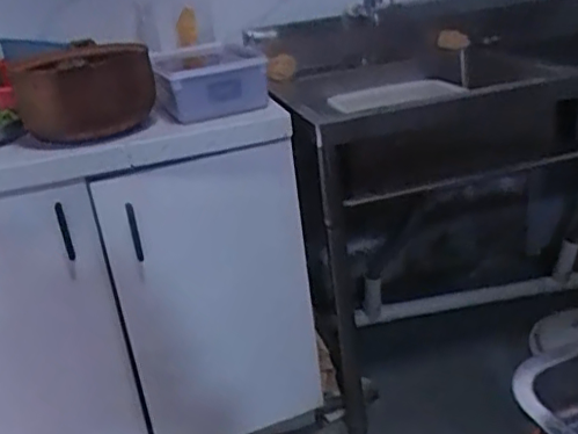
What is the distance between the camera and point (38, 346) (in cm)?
137.0

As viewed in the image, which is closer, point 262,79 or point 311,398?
point 262,79

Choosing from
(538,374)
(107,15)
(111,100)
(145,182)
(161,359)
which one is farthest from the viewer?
(107,15)

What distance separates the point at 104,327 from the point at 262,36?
764mm

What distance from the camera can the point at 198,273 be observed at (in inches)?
51.09

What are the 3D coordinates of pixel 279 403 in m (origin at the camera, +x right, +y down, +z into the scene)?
(-0.020, 0.406, 1.460)

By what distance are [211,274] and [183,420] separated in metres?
0.390

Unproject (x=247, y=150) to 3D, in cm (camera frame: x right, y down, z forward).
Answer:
(-7.8, -12.4, 124.5)

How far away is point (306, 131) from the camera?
4.222ft

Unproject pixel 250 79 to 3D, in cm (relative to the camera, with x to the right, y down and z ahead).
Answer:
(-7.0, -25.1, 122.0)

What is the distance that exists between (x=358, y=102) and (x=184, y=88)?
643 mm

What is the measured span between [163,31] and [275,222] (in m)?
0.590

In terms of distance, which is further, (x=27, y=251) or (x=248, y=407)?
(x=248, y=407)

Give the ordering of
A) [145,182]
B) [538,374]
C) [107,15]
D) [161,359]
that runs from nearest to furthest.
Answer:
1. [538,374]
2. [145,182]
3. [161,359]
4. [107,15]

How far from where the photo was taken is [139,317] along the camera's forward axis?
1343 millimetres

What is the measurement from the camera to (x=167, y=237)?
1.268 meters

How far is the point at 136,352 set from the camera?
138.7cm

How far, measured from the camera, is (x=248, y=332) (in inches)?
54.34

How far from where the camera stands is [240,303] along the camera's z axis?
134.6 centimetres

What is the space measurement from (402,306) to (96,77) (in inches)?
50.70

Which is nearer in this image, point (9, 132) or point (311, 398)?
point (9, 132)

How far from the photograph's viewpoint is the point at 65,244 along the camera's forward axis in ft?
4.257

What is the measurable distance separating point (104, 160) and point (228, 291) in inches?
13.69
